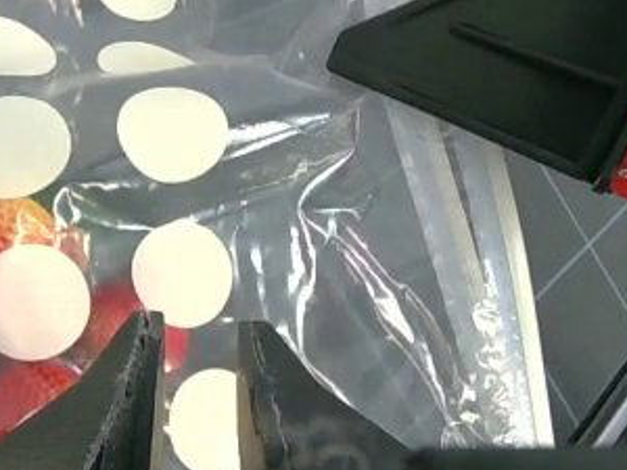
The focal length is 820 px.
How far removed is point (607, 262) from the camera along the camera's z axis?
1.813 feet

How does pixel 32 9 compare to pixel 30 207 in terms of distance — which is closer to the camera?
pixel 30 207

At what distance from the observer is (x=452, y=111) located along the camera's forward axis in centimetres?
21.6

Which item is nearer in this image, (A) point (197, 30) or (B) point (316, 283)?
(B) point (316, 283)

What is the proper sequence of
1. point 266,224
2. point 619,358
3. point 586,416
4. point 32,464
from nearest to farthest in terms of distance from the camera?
1. point 32,464
2. point 266,224
3. point 586,416
4. point 619,358

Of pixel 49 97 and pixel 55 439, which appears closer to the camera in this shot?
pixel 55 439

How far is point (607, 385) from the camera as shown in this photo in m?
0.507

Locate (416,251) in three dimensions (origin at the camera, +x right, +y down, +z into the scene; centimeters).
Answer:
(2.8, 0.5, 23.2)

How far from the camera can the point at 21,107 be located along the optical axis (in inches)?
8.05

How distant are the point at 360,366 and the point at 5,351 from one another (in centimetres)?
9.3

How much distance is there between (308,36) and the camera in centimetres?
24.1

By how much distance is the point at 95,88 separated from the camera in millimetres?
213

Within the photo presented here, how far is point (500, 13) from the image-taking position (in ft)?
0.690

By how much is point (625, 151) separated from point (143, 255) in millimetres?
116

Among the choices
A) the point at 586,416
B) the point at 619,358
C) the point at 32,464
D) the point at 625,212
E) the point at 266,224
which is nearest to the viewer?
the point at 32,464

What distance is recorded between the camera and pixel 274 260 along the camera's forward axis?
224 mm

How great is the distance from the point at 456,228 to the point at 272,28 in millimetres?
80

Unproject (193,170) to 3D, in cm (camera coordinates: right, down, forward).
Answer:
(-3.2, -1.7, 21.2)

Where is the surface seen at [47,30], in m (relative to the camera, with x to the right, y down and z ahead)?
(-0.077, -0.059, 0.230)

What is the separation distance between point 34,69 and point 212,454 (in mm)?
112

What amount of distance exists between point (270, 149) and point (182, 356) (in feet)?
0.202

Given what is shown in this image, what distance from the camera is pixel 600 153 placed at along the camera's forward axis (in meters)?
0.199
